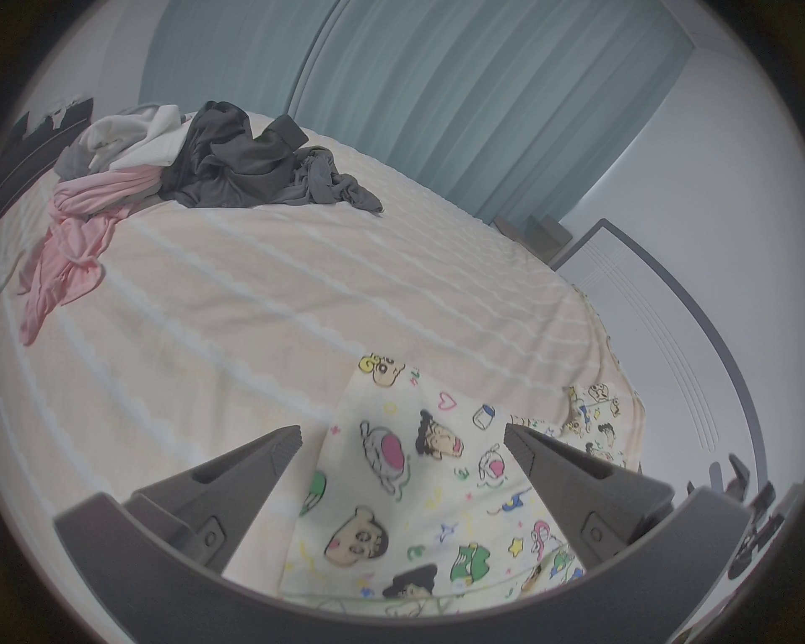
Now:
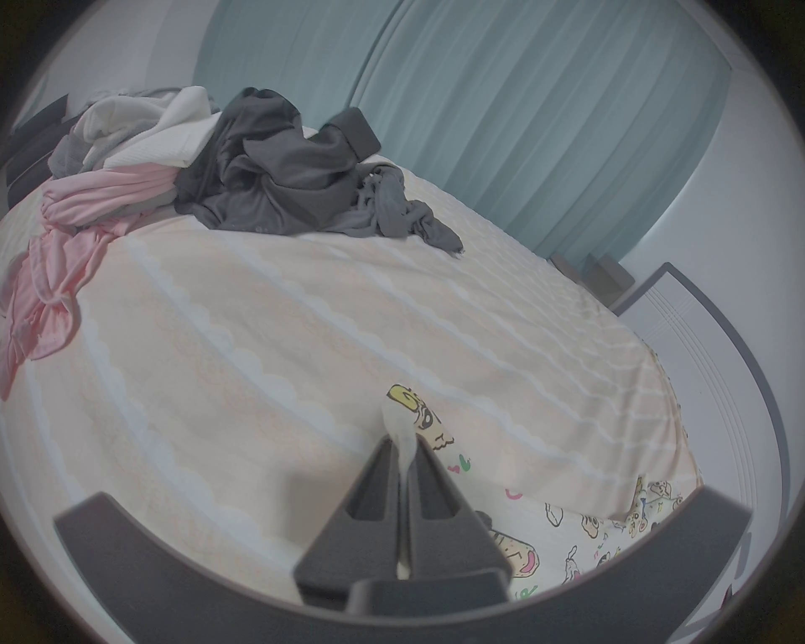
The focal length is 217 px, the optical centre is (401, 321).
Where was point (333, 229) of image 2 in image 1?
[277, 201]
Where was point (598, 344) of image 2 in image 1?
[520, 284]
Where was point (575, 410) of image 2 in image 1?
[477, 322]
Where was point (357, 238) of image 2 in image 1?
[295, 206]
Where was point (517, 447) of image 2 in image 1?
[407, 331]
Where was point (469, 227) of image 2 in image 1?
[400, 193]
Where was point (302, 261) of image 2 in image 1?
[255, 223]
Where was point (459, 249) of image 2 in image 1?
[379, 209]
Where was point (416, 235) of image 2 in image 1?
[345, 201]
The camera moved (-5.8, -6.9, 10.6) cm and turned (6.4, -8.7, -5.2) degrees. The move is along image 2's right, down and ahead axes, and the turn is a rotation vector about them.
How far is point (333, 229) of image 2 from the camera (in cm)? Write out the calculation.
Same point in image 1: (277, 201)
Lens distortion: too large to triangulate
Depth ≈ 25.3 cm
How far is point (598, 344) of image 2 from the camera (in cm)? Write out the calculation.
Same point in image 1: (520, 284)
Lens distortion: too large to triangulate
Depth ≈ 44.4 cm
